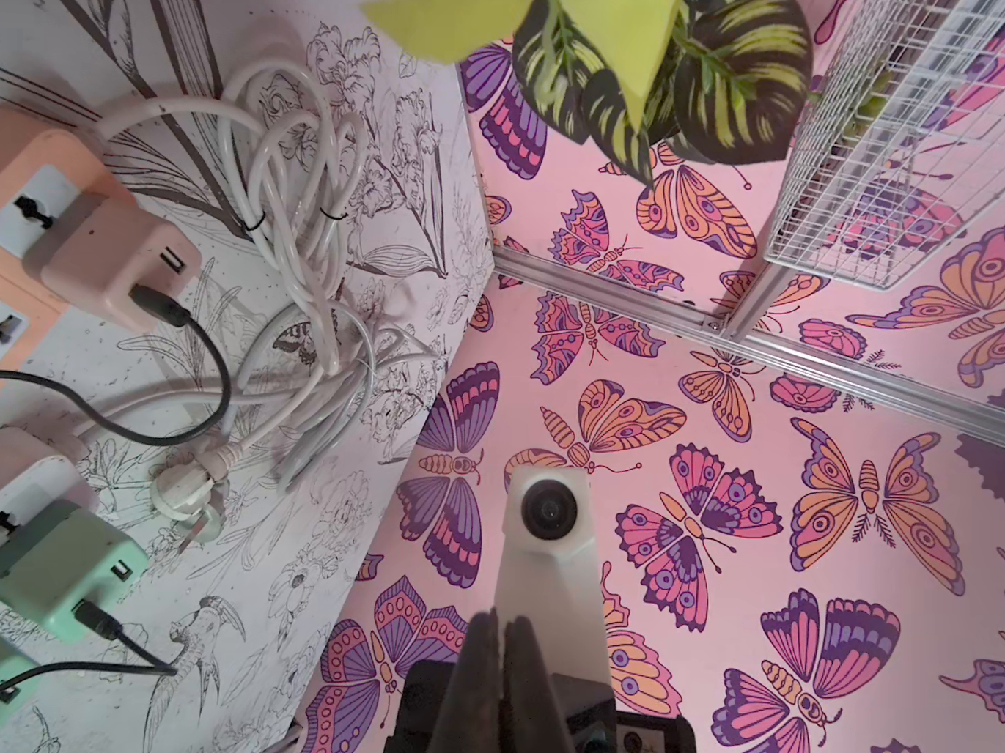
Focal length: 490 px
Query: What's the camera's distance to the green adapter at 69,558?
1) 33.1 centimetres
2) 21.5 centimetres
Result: 2
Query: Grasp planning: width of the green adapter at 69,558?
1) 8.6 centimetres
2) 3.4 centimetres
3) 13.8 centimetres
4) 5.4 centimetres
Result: 4
